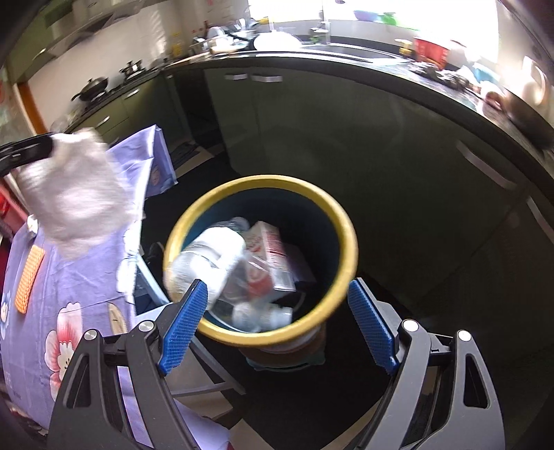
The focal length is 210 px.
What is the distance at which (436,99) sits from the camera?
0.769 feet

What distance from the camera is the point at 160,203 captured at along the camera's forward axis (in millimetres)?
1305

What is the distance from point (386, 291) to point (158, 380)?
866 mm

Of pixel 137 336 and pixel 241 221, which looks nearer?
pixel 137 336

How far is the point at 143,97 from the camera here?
4.102ft

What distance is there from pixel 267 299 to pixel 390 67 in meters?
0.526

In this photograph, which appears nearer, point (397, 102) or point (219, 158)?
point (397, 102)

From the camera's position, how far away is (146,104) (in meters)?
1.298

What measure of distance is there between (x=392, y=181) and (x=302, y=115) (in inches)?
12.03

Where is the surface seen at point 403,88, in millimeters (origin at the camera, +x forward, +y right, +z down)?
(274, 234, -255)

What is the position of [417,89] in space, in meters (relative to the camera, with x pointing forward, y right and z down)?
(0.252, 0.252, -0.245)

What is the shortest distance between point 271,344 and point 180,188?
1.402 meters

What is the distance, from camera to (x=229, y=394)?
624 mm

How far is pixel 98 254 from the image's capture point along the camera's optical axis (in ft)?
0.669

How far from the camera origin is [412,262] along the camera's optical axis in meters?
0.530

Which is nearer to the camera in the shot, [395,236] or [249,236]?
[249,236]

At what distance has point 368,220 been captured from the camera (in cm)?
59.8

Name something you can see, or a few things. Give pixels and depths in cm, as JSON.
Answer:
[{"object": "plastic bottle", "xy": [207, 256], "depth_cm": 20.0}, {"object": "bin", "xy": [346, 224], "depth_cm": 24.2}, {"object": "carton", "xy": [273, 256], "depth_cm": 29.5}]
